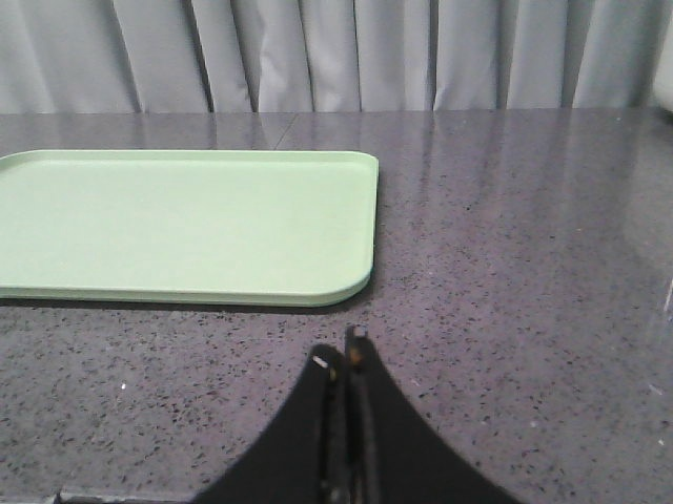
As for the surface at <110, 252> and the surface at <373, 164>, the farther away is the surface at <373, 164>.
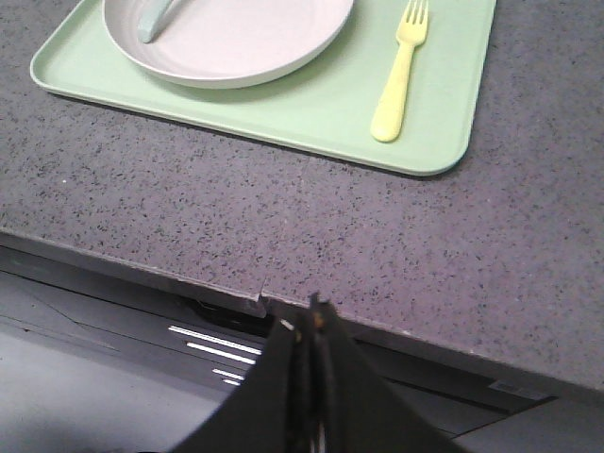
As for the surface at <528, 129> and the surface at <545, 261>, the farther away is the surface at <528, 129>.
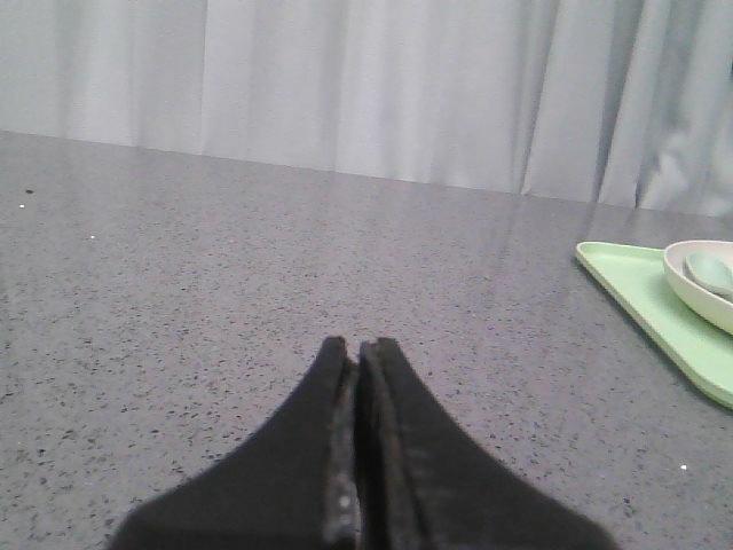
As for the surface at <698, 478> and the surface at <359, 431>, the farther away is the surface at <698, 478>.
